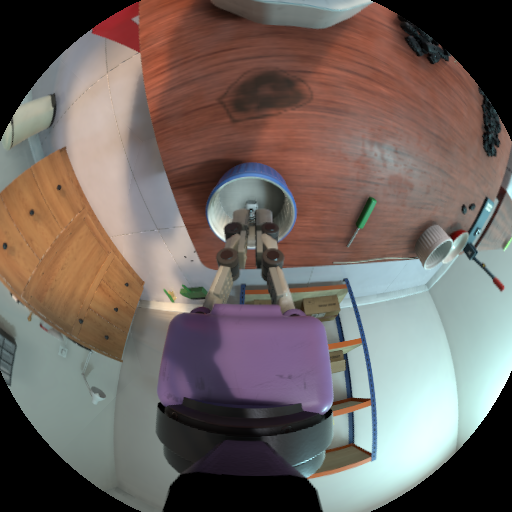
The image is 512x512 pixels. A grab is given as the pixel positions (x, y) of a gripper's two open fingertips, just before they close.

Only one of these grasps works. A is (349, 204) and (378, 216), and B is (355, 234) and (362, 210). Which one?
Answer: A

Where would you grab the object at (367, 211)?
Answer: [[350, 218], [370, 221]]

